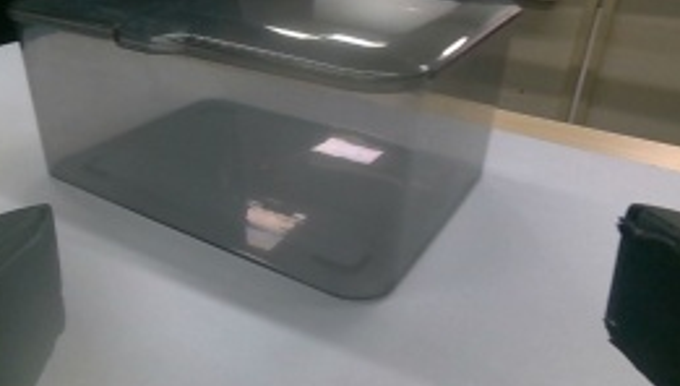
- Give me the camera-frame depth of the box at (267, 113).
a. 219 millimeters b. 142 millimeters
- a
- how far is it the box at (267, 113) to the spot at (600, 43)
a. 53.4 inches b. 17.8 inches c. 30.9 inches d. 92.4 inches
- a
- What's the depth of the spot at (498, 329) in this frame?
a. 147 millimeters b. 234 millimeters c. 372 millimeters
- b
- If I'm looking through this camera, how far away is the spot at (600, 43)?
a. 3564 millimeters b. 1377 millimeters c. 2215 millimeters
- b
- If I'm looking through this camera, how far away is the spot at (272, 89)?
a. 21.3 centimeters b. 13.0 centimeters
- a
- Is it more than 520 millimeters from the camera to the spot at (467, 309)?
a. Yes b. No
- b
